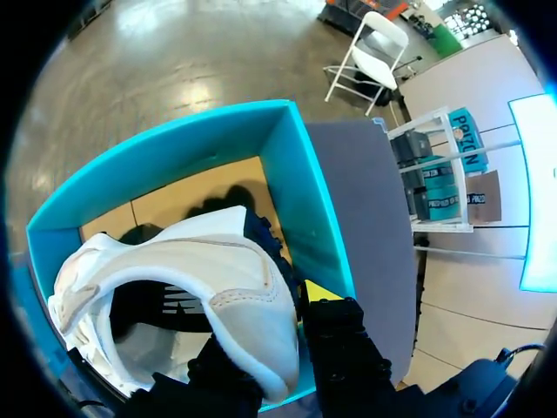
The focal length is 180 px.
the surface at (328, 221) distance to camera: 0.146 m
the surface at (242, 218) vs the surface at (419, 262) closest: The surface at (242, 218)
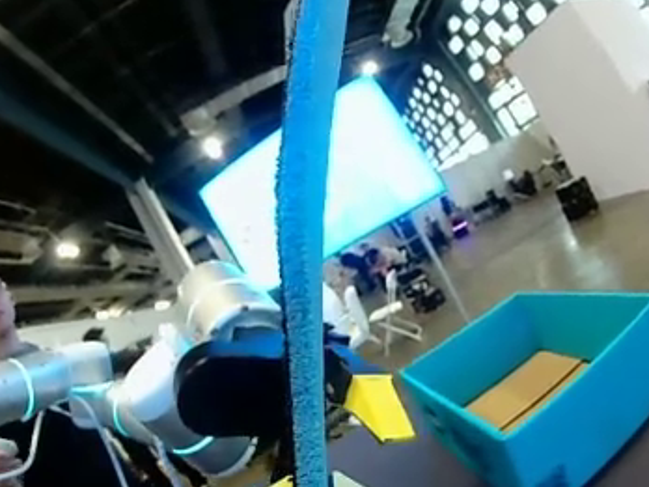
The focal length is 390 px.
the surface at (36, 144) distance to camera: 4.535 m
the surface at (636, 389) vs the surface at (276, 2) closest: The surface at (636, 389)
